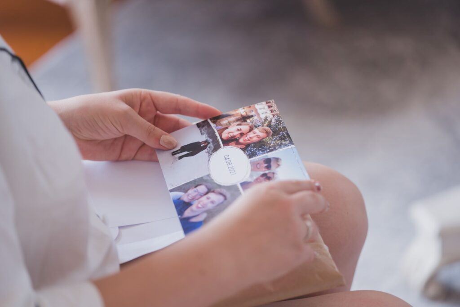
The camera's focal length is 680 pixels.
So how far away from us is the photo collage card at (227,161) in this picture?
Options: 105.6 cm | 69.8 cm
69.8 cm
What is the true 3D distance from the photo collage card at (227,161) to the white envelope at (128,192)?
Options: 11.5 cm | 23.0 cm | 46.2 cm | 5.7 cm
11.5 cm
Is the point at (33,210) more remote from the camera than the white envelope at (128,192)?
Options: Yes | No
No
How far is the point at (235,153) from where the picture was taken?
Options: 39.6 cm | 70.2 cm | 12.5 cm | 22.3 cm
70.2 cm
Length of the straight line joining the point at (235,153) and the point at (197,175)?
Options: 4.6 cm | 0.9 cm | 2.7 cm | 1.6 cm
4.6 cm
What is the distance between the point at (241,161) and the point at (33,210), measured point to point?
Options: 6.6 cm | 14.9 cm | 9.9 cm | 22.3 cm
22.3 cm
